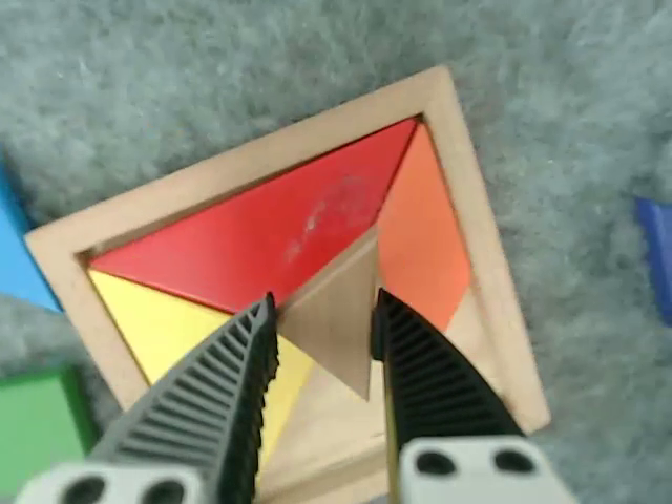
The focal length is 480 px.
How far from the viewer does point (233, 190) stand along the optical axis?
129 millimetres

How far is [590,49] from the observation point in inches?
5.29

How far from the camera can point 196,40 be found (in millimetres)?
129

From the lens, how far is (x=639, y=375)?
168 mm

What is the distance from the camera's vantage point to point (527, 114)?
0.140m

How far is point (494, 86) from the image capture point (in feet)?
0.452

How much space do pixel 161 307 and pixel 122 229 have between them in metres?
0.024

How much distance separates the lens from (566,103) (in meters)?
0.139

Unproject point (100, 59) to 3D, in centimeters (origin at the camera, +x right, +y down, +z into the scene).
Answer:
(-6.0, -5.0, 12.8)

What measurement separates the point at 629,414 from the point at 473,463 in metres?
0.135

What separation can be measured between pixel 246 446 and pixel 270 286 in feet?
0.173

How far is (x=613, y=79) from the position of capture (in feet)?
0.455

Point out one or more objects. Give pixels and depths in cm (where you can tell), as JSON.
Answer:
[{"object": "tan wooden triangle", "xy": [336, 320]}, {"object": "yellow triangle", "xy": [168, 327], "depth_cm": 13.6}, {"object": "square wooden tray", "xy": [242, 158], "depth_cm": 12.9}, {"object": "red triangle", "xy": [284, 236], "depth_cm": 13.1}, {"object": "green square", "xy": [30, 429], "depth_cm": 14.0}]

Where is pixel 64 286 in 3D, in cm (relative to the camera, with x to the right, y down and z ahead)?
(-7.1, 1.0, 13.0)

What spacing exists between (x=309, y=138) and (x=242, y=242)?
0.034m
